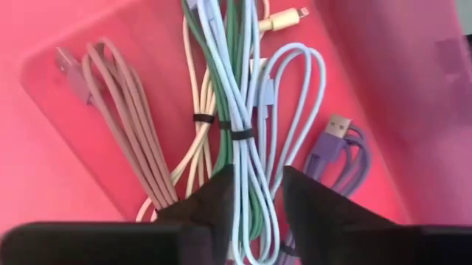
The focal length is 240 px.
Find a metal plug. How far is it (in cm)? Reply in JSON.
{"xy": [338, 127], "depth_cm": 14.5}
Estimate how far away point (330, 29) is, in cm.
15.0
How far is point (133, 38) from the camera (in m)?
0.133
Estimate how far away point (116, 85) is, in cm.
11.5
